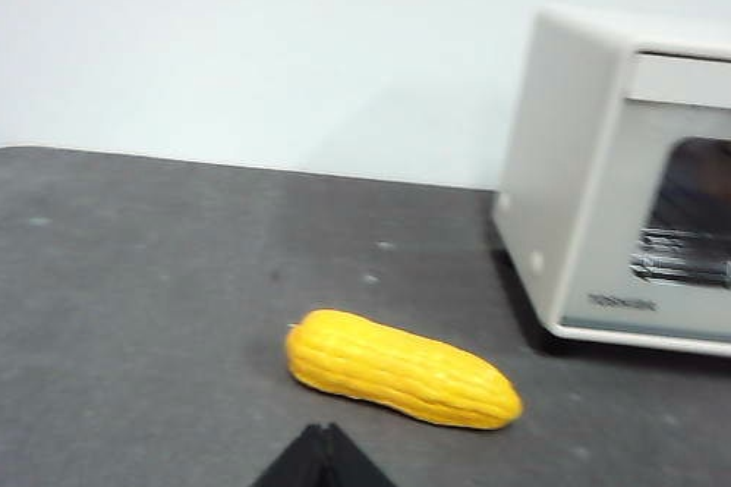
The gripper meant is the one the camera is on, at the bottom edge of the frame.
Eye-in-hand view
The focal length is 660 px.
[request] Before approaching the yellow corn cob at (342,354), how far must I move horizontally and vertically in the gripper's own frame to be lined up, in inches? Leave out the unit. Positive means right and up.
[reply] (0.4, -3.2)
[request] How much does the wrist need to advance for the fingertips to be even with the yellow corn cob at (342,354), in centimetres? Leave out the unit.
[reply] 23.5
